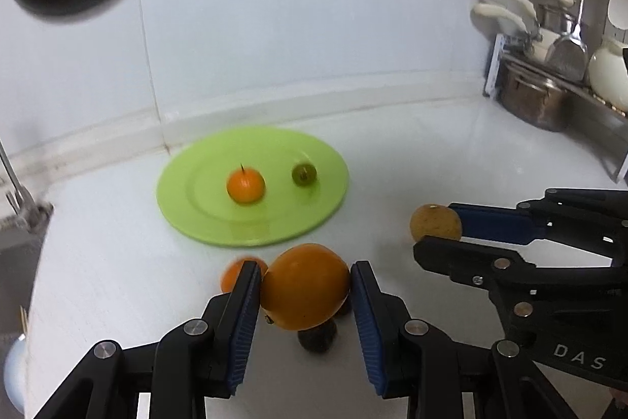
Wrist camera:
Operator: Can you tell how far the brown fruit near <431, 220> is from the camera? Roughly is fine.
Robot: About 15 centimeters.
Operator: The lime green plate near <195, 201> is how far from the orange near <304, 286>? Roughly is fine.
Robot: About 25 centimeters.
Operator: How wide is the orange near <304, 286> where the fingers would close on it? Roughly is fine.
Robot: About 3 centimeters.
